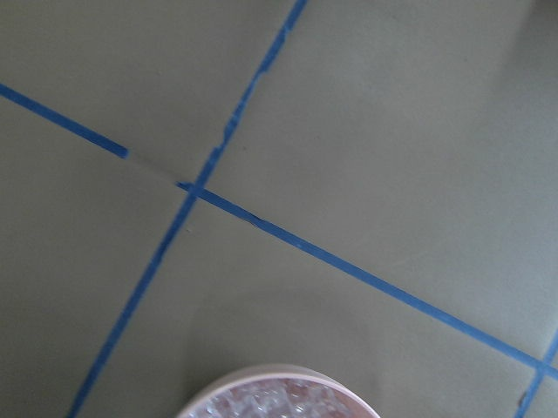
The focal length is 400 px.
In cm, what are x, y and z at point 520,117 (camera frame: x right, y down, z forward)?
(24.6, -9.3, 41.3)

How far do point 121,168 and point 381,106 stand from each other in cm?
25.7

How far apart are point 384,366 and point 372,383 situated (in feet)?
0.07

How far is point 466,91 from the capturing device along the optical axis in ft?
1.34

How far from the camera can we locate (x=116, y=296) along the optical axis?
375mm

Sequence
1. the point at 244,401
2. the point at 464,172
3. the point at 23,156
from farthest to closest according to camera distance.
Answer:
the point at 464,172
the point at 23,156
the point at 244,401

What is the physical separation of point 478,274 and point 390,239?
0.10 meters

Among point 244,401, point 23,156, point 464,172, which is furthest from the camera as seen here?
point 464,172

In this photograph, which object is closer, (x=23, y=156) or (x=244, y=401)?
(x=244, y=401)

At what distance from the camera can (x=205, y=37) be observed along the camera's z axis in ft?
1.26

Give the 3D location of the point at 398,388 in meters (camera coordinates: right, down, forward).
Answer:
(0.118, 0.180, 0.401)

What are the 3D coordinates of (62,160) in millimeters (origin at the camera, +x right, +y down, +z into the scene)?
(-201, -43, 371)

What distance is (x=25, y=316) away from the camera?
0.37 m

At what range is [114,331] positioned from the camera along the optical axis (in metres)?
0.38

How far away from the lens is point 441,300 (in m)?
0.41

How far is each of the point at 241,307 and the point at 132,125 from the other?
0.20 meters

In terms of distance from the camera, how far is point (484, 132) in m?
0.41

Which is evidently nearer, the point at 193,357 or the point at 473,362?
the point at 193,357

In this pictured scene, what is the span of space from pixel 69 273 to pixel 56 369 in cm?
8.9

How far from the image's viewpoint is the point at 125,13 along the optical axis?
0.38 metres

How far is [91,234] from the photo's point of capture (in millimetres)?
374

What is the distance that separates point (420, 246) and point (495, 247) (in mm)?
80
